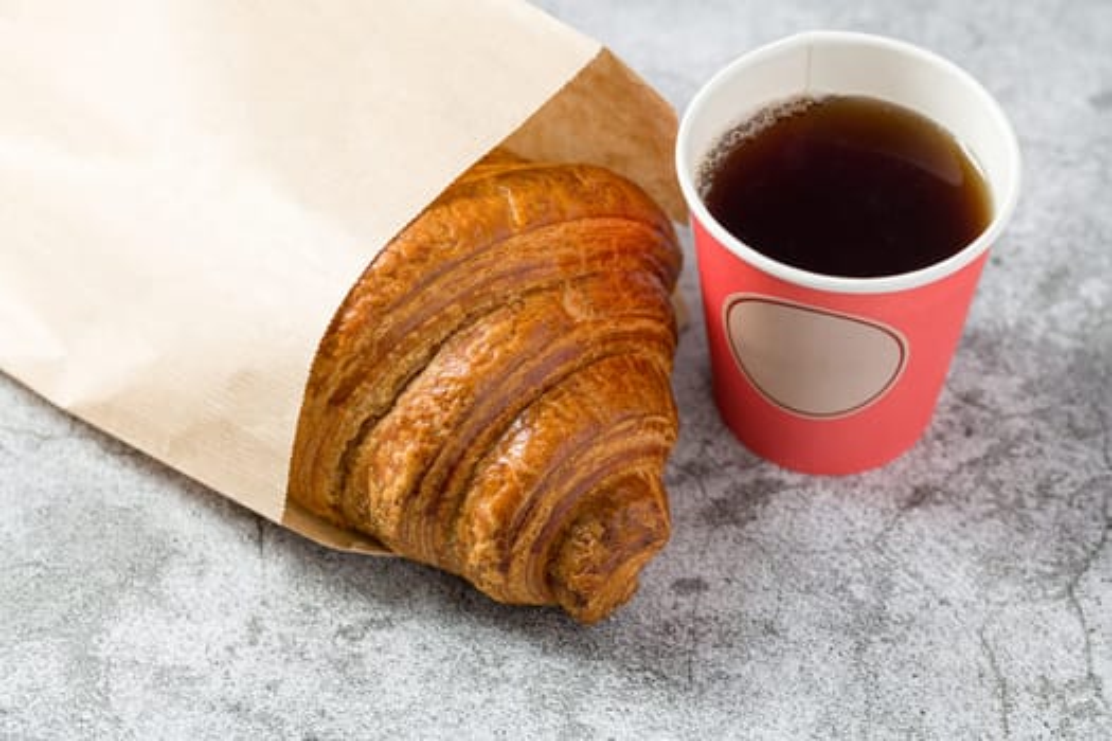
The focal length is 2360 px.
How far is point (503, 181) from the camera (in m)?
0.566
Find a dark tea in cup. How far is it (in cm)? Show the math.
Position in the image: (846, 187)
Edge pixels: (702, 170), (990, 204)
Apparent span = sqrt((990 - 702)^2 + (204 - 170)^2) = 290 px
Physical span: about 7.0 cm
Depth = focal length * physical span / apparent span = 2360 * 7.0 / 290 = 57.0 cm
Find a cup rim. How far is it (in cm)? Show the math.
Position in the image: (841, 280)
Edge pixels: (676, 145), (1015, 200)
Apparent span = sqrt((1015 - 676)^2 + (200 - 145)^2) = 343 px
Physical span: about 7.9 cm
Depth = focal length * physical span / apparent span = 2360 * 7.9 / 343 = 54.4 cm
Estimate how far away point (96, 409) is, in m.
0.593
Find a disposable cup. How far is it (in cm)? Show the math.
Position in the image: (837, 324)
Edge pixels: (816, 473), (863, 37)
Apparent span = sqrt((863 - 816)^2 + (473 - 37)^2) = 439 px
Physical span: about 10.7 cm
Depth = focal length * physical span / apparent span = 2360 * 10.7 / 439 = 57.5 cm
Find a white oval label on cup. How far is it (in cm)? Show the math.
Position in the image: (812, 354)
Edge pixels: (727, 331), (897, 377)
Apparent span = sqrt((897 - 727)^2 + (377 - 331)^2) = 176 px
Physical span: about 4.2 cm
Depth = focal length * physical span / apparent span = 2360 * 4.2 / 176 = 56.3 cm
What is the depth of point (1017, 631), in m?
0.575
